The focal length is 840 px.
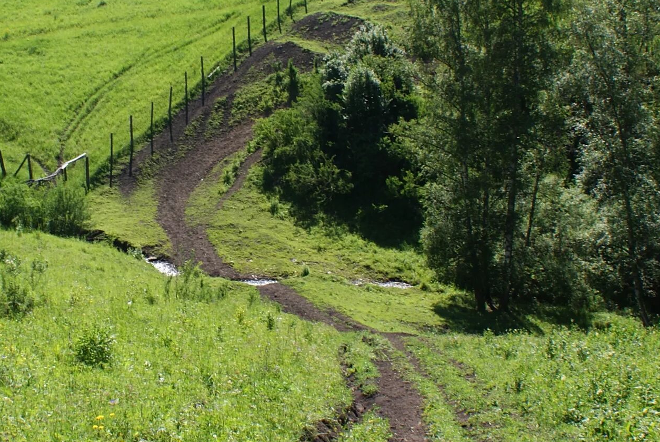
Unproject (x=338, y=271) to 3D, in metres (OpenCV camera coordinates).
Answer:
(0.22, 2.20, 38.40)

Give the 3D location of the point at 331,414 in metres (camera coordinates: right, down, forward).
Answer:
(-0.04, 3.27, 14.68)

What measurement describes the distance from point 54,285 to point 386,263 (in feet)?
72.3

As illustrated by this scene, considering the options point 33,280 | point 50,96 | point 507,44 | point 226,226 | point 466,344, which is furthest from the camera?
point 50,96

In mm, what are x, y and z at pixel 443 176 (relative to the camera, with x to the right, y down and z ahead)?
(4557, -1906, 35987)

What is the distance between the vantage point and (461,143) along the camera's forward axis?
34191 millimetres

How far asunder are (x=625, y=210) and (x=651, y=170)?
3156mm

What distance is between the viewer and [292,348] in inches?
722

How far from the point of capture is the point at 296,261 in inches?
1500

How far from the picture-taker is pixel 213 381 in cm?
1394

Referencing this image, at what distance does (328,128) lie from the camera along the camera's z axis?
4634 cm

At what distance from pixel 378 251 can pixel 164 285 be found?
17124 mm

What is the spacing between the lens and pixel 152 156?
1853 inches

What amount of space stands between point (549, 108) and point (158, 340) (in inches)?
895

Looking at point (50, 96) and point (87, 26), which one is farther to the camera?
point (87, 26)

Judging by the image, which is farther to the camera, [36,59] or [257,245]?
[36,59]

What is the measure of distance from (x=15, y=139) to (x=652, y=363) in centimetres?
4031

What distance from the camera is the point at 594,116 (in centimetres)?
3589

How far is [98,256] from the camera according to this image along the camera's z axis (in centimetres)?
3149

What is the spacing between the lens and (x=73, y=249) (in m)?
31.5

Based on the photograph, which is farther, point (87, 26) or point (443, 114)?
point (87, 26)

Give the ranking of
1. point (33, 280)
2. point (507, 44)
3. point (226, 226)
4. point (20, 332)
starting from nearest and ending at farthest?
point (20, 332)
point (33, 280)
point (507, 44)
point (226, 226)

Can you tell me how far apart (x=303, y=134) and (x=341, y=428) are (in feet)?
105
